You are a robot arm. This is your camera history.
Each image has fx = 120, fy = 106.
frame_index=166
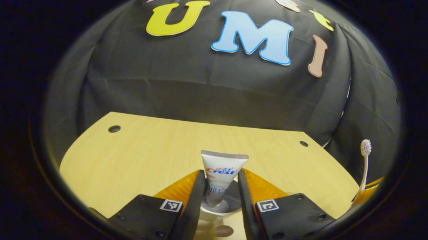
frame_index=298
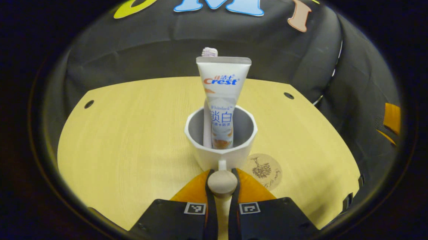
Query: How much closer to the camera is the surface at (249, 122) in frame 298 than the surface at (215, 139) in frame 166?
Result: 31 centimetres.
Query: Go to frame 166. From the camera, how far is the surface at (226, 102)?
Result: 56 centimetres.
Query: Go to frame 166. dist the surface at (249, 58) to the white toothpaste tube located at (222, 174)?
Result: 55 centimetres.
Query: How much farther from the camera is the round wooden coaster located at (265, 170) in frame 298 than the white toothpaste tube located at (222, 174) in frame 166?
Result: 9 centimetres.
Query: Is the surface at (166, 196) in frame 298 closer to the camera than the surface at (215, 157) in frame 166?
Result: No.
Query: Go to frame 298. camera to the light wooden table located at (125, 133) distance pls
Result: 24 centimetres.
